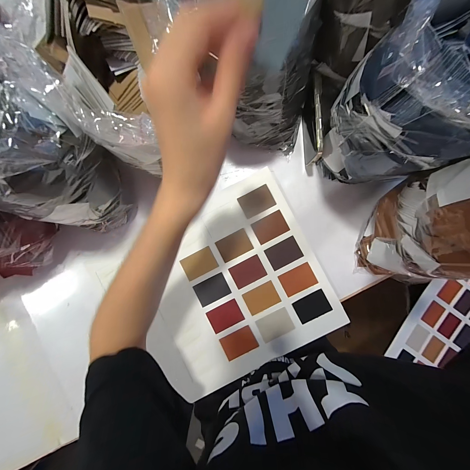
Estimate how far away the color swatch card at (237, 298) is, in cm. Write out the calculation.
Edges: (147, 350), (317, 259)
Real span ≈ 39.1 cm
Span in the image = √((317 - 147)² + (350 - 259)²) = 193 px
Focal length ≈ 210 px
Depth = focal length · real span / span in the image = 210 · 39.1 / 193 = 42.5 cm
